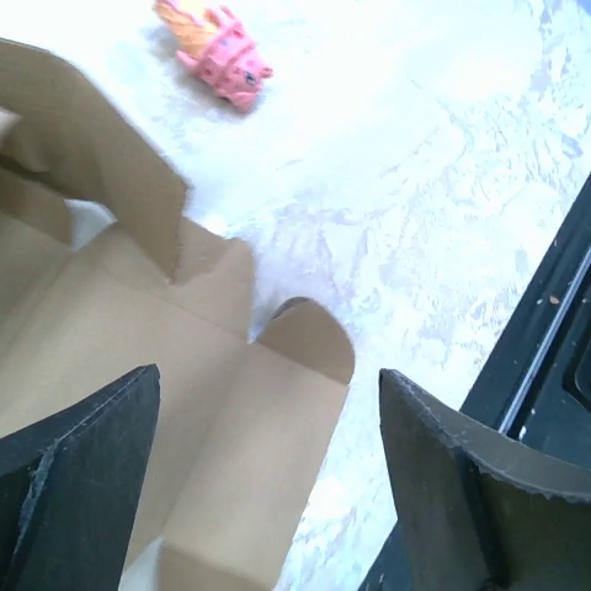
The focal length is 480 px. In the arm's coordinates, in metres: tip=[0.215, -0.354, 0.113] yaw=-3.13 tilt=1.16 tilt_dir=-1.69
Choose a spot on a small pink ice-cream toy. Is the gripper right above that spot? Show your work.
Small pink ice-cream toy: pixel (218, 52)
Spot straight below the gripper: (215, 406)
Error right in the picture ≈ -0.014 m
Error up in the picture ≈ 0.184 m
Picture right, in the arm's axes = (cos(yaw), sin(yaw)) = (cos(-3.13), sin(-3.13)) = (-1.000, -0.012)
Picture up, in the arm's axes = (-sin(yaw), cos(yaw)) = (0.012, -1.000)
Move = error right × picture right + error up × picture up = -0.014 × (-1.000, -0.012) + 0.184 × (0.012, -1.000) = (0.016, -0.184) m
Target = tip + move = (0.215, -0.354) + (0.016, -0.184) = (0.231, -0.538) m
Length of the move = √(0.016² + (-0.184)²) = 0.185 m
Lined up (within 0.02 m)? 0.185 ≥ 0.02, so no
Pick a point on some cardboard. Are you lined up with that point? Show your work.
Cardboard: pixel (10, 317)
Spot straight below the gripper: (215, 406)
Error right in the picture ≈ -0.099 m
Error up in the picture ≈ 0.037 m
Picture right, in the arm's axes = (cos(yaw), sin(yaw)) = (cos(-3.13), sin(-3.13)) = (-1.000, -0.012)
Picture up, in the arm's axes = (-sin(yaw), cos(yaw)) = (0.012, -1.000)
Move = error right × picture right + error up × picture up = -0.099 × (-1.000, -0.012) + 0.037 × (0.012, -1.000) = (0.099, -0.036) m
Target = tip + move = (0.215, -0.354) + (0.099, -0.036) = (0.314, -0.390) m
Length of the move = √(0.099² + (-0.036)²) = 0.105 m
Lined up (within 0.02 m)? 0.105 ≥ 0.02, so no
